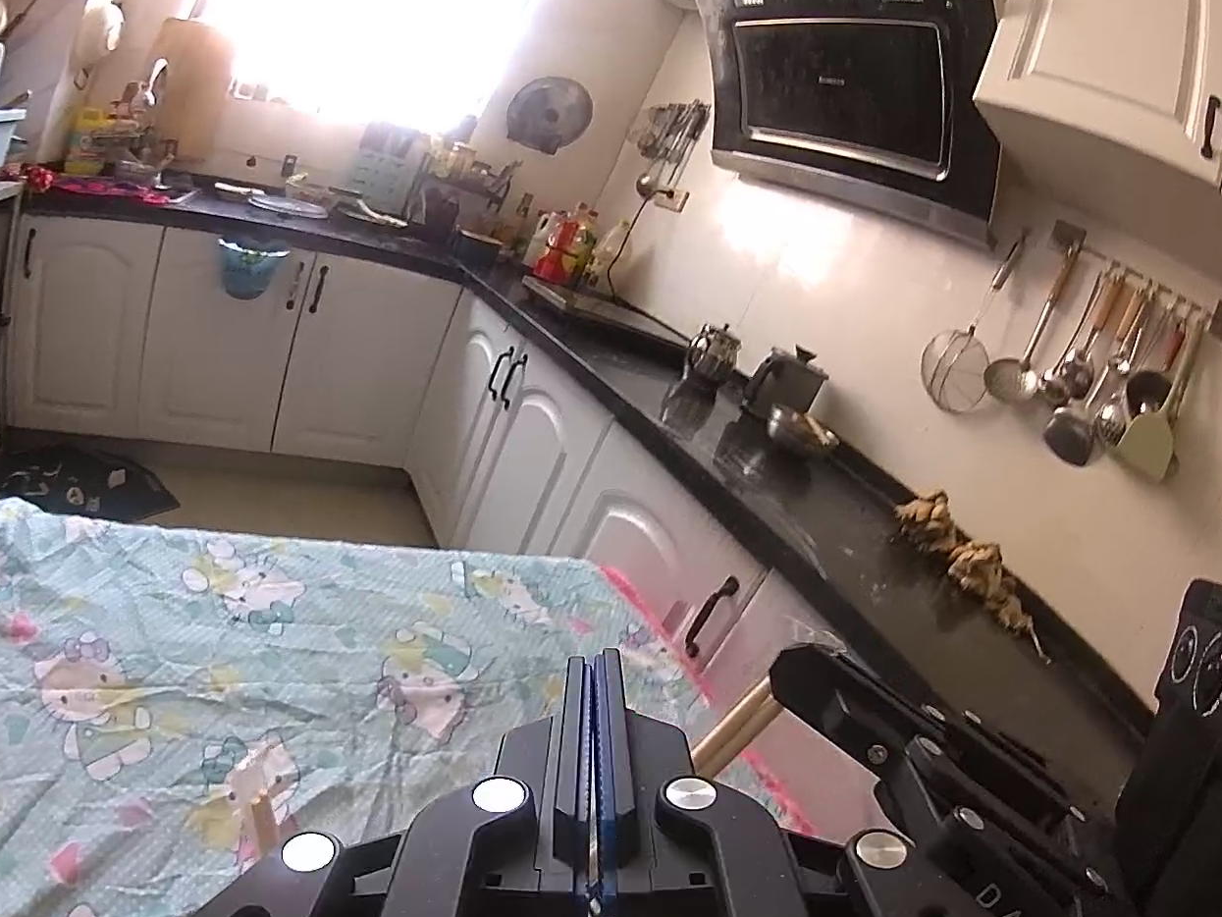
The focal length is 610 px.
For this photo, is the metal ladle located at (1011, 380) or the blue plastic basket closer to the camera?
The metal ladle is closer to the camera.
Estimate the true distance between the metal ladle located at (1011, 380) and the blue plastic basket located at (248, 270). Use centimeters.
About 162.2cm apart.
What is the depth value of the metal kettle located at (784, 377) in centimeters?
117.7cm.
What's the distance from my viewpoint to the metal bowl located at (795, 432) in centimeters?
100.9cm.
